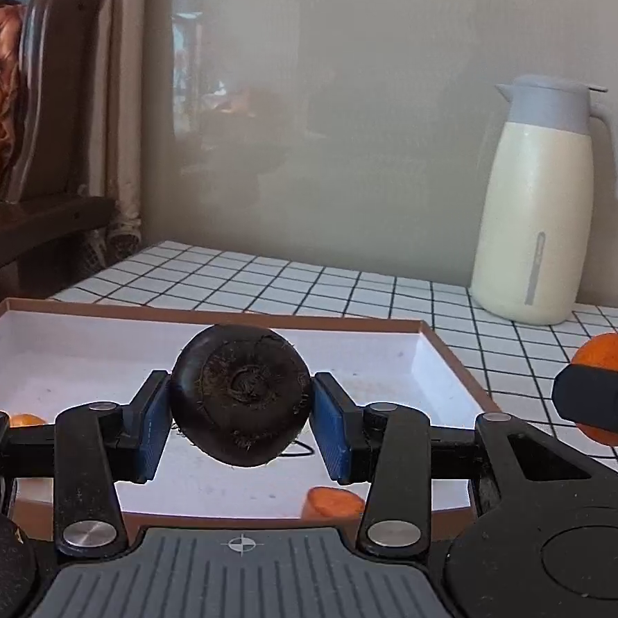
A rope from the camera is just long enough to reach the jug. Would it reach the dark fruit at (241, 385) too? yes
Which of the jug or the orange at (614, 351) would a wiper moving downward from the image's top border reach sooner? the jug
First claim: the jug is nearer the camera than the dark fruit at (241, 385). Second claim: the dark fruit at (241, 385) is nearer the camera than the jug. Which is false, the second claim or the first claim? the first claim
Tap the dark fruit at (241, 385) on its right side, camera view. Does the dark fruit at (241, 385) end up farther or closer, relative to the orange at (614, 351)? farther
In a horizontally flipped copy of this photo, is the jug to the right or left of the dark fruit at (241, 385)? left
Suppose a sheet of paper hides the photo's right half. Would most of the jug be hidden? yes
